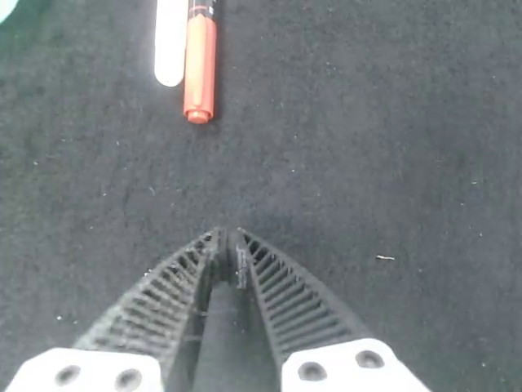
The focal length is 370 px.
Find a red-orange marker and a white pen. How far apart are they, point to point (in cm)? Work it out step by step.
Red-orange marker: pixel (199, 70), depth ≈ 14.7 cm
White pen: pixel (170, 48), depth ≈ 15.2 cm
Difference across the image ≈ 1.6 cm
Depth difference = 15.2 − 14.7 = 0.5 cm
Distance = √(difference across the image² + depth difference²) = √(1.6² + 0.5²) = 1.7 cm
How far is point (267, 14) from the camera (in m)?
0.163
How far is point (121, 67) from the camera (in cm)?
15.1
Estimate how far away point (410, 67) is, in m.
0.168
